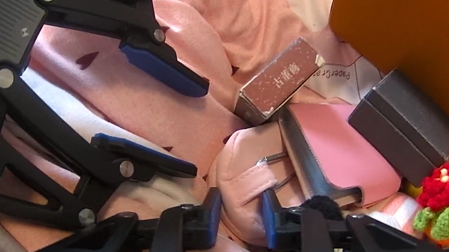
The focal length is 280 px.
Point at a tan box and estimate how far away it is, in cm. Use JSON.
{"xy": [271, 88], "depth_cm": 16.7}
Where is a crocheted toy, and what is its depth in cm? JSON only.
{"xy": [448, 217], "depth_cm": 12.3}
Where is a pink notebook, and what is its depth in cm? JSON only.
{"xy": [335, 162], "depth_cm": 16.1}
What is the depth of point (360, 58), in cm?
24.2
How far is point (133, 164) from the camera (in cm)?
11.6
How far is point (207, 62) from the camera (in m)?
0.196
